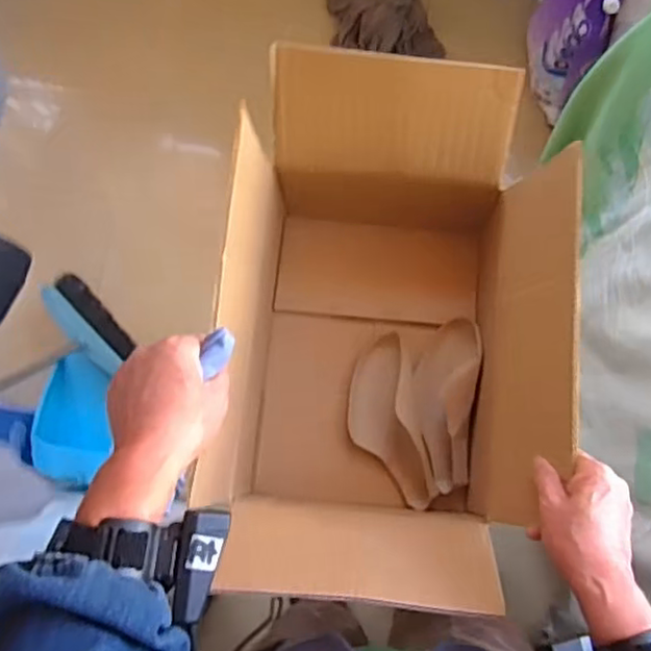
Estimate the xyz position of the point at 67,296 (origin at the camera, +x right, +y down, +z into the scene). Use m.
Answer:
(-0.527, -0.060, 1.464)

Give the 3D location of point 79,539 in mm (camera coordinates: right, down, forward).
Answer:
(-143, 126, 417)

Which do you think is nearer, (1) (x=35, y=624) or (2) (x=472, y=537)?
(1) (x=35, y=624)

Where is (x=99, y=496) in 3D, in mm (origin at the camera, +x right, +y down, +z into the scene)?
(-139, 106, 438)

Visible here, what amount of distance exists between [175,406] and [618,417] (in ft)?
2.230

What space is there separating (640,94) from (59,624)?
36.13 inches

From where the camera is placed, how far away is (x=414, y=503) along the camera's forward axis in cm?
75.7

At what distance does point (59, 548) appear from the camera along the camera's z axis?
0.413 m

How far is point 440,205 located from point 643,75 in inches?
15.13

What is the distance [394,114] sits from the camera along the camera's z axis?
68.3cm

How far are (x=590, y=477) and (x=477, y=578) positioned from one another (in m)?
0.125

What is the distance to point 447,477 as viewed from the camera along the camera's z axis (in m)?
0.753

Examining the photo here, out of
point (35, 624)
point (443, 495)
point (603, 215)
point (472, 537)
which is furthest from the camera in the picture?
point (603, 215)

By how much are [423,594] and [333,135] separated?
17.62 inches

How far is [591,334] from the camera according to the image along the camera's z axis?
1034 millimetres

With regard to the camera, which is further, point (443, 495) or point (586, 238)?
point (586, 238)

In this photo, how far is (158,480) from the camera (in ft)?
1.455

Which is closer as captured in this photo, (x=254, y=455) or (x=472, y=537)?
(x=472, y=537)

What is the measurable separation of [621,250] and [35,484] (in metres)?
0.831

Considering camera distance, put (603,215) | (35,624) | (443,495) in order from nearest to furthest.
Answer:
(35,624) < (443,495) < (603,215)

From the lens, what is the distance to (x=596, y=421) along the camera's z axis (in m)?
1.012

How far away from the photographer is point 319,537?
582 millimetres

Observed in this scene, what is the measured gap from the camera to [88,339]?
1.405 m
